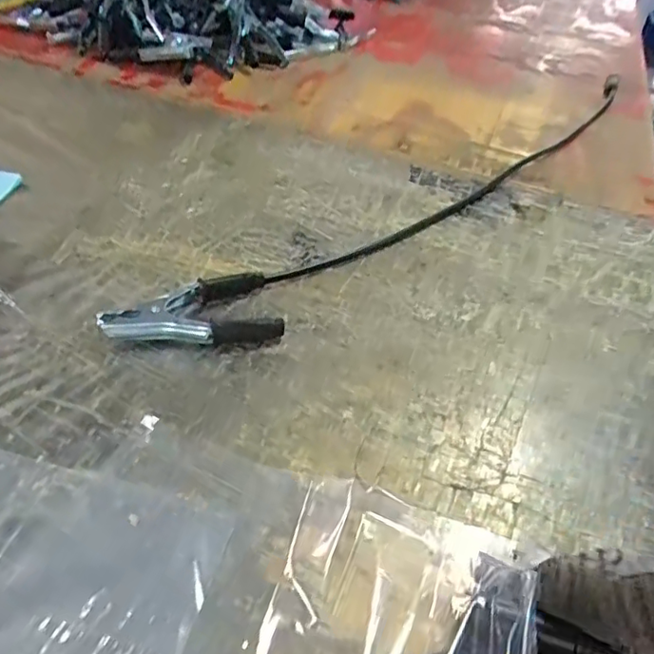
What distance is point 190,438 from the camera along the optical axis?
40.9 cm

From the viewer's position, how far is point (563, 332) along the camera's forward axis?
53.1 centimetres

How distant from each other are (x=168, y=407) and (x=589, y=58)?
1.172 m

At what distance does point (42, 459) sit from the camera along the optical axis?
0.388 metres

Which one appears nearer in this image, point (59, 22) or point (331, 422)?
point (331, 422)

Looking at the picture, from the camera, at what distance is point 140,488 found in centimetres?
38.0

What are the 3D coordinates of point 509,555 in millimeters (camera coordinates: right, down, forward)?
(116, 146, 365)

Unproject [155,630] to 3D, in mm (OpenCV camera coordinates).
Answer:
(-94, 166, 313)

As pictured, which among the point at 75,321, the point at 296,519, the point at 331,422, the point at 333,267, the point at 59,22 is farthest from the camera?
the point at 59,22

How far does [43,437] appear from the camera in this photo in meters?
0.400

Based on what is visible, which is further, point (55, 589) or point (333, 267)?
point (333, 267)

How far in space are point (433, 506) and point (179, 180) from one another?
479 mm

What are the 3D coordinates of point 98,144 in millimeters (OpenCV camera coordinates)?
(-290, -231, 728)

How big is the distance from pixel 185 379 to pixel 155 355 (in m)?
0.037

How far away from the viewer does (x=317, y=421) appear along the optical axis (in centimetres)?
43.5

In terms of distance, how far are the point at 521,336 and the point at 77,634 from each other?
1.343 ft

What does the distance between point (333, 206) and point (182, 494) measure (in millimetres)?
407

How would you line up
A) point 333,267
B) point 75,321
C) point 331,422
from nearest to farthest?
point 331,422 < point 75,321 < point 333,267

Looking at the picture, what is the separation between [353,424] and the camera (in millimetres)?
436

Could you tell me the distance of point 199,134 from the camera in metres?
0.778

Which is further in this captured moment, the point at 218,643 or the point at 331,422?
the point at 331,422

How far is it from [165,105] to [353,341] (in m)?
0.560

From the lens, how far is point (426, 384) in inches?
18.67
